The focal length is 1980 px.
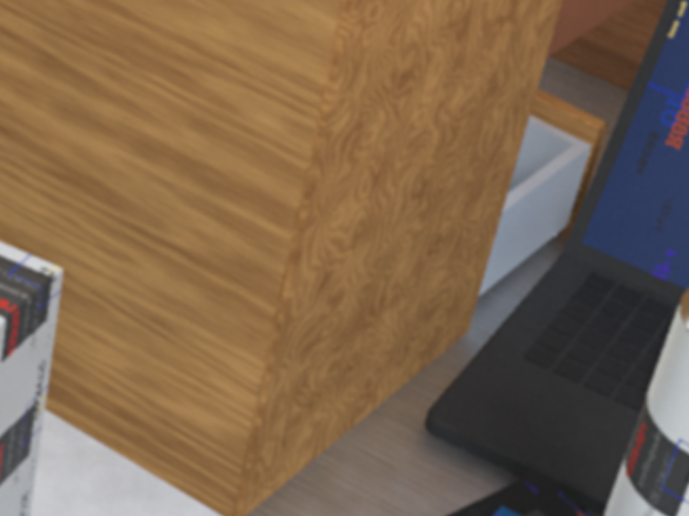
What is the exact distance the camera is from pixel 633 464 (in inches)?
31.71

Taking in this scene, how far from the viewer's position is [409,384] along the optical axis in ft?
3.598

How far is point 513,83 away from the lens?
3.352ft

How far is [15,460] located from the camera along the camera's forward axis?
796 millimetres

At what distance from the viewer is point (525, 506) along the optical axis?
98.3cm

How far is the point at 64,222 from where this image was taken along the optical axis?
95.8 cm

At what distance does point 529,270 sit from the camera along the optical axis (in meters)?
1.215
